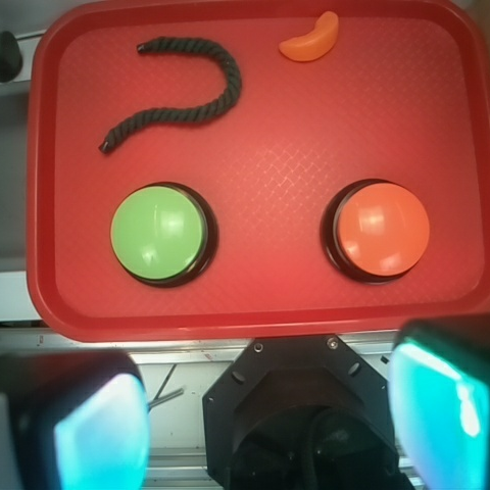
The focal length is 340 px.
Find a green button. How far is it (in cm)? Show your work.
Pixel: (160, 235)
Edges: (110, 232), (205, 232)
Size in pixels = 205 - 110 = 95 px
True size ≈ 7.1 cm
Distance from the camera = focal length · true size / size in pixels = 340 · 7.1 / 95 = 25.4 cm
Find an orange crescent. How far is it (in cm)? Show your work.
Pixel: (310, 42)
Edges: (288, 58), (338, 24)
Size in pixels = √((338 - 288)² + (58 - 24)²) = 60 px
True size ≈ 5.4 cm
Distance from the camera = focal length · true size / size in pixels = 340 · 5.4 / 60 = 30.6 cm
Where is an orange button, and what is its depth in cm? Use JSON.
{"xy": [380, 229], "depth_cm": 25.4}
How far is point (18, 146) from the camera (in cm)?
30.1
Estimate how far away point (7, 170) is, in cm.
30.0
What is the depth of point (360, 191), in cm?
26.0
